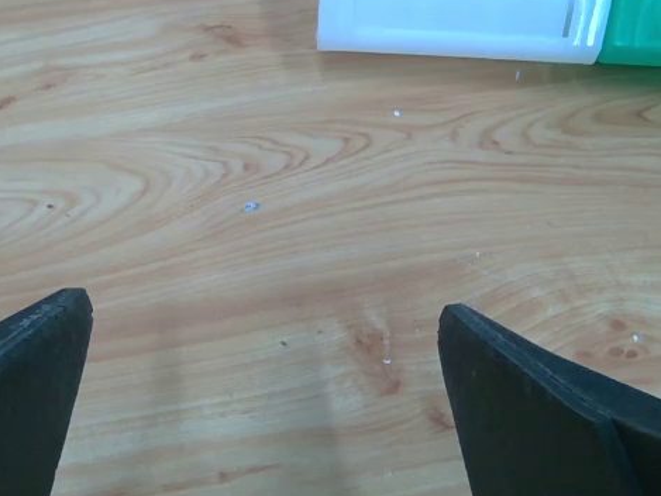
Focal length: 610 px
The spot at (281, 190) further away than the spot at (616, 468)? (Y/N) Y.
what is distance of the spot at (20, 89) to the camera Approximately 28.2 cm.
Which sits further from the lens, the spot at (441, 268) or the spot at (581, 493)? The spot at (441, 268).
What is the distance between the camera and the spot at (21, 479)? Approximately 10.8 cm.
camera to the spot at (417, 306) distance pls Approximately 23.7 cm.
How far off is the spot at (581, 493) from the spot at (616, 468)? Approximately 1.0 cm.
